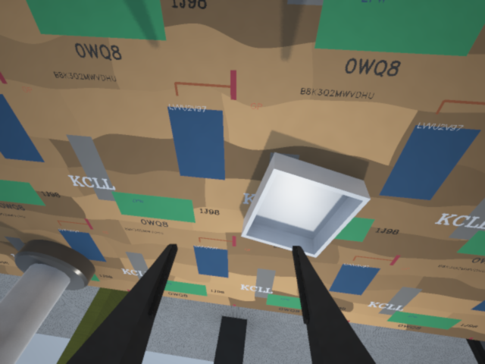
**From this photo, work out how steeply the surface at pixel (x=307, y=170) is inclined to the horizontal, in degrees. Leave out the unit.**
90

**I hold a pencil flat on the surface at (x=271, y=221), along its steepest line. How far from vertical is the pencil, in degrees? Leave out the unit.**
90

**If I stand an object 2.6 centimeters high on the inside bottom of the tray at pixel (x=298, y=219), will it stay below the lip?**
nope

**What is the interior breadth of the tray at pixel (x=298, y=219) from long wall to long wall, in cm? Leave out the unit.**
6.3

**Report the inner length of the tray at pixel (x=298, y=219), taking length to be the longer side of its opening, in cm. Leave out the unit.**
7.2

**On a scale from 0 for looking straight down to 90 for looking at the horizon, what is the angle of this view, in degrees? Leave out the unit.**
41

